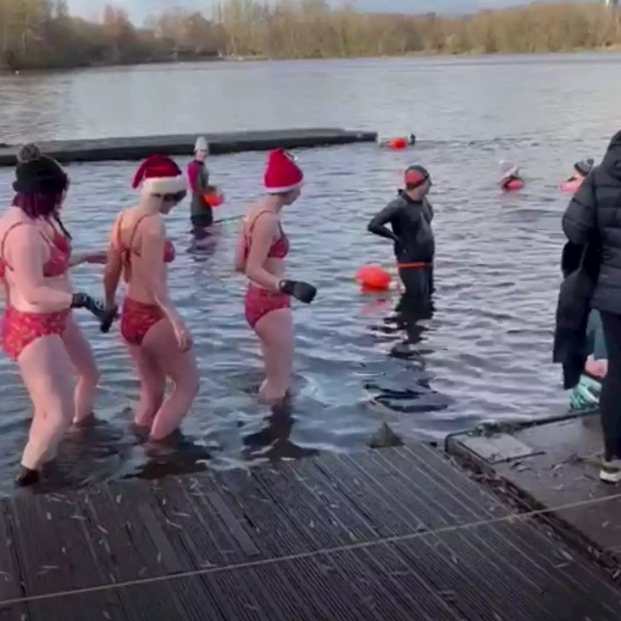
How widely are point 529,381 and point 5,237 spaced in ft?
15.4

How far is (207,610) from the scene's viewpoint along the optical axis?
4194 millimetres

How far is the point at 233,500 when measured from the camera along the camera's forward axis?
523 cm

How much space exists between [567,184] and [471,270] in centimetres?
437

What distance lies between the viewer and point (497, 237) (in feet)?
51.2

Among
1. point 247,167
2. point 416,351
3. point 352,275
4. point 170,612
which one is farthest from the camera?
point 247,167

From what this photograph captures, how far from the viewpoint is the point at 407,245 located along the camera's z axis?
10269mm

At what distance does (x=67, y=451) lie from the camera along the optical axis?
696 centimetres

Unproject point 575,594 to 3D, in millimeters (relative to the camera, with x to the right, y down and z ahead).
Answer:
(1062, 1138, 4255)

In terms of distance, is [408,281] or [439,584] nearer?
[439,584]

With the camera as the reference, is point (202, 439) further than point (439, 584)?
Yes

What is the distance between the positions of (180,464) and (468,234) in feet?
32.7

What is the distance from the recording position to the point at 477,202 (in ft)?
63.9

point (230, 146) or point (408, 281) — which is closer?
point (408, 281)

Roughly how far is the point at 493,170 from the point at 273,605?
71.0ft

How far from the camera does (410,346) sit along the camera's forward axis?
971 centimetres

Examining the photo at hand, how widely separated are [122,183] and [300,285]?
17.0 meters

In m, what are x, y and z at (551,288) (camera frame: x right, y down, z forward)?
(2.76, -0.25, 12.18)

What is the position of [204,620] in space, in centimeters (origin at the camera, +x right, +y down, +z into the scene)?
(-41, 121, 413)

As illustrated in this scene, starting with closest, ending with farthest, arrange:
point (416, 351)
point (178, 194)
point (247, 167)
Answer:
point (178, 194)
point (416, 351)
point (247, 167)

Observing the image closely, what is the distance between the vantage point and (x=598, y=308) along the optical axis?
4845 millimetres

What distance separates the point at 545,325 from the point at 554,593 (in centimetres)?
640

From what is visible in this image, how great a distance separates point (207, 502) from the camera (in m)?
5.21
